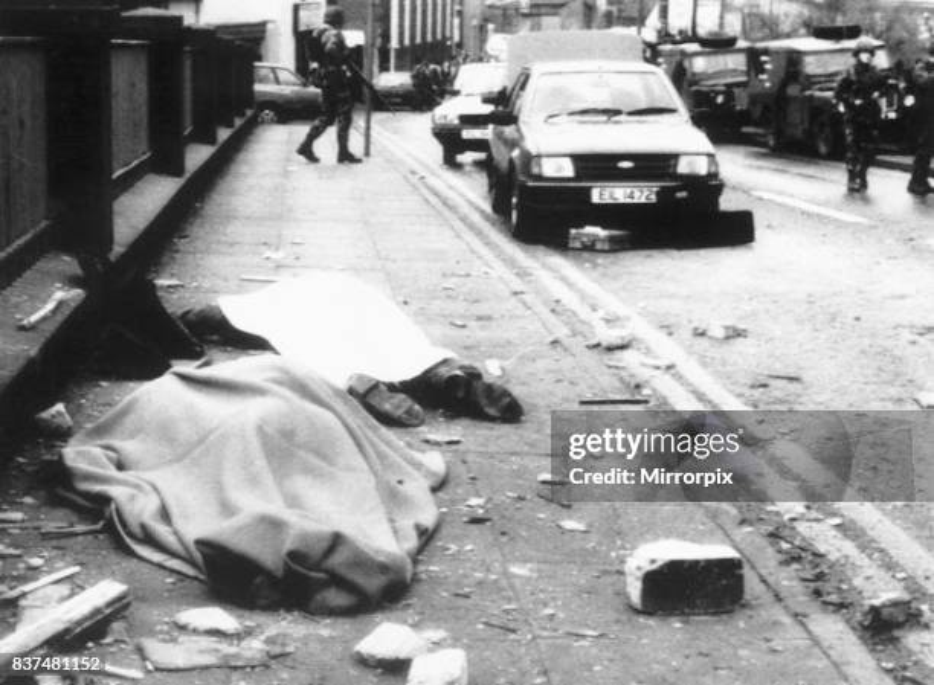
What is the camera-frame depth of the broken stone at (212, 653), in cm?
454.3
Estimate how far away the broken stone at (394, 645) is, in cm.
454.7
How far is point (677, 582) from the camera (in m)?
5.074
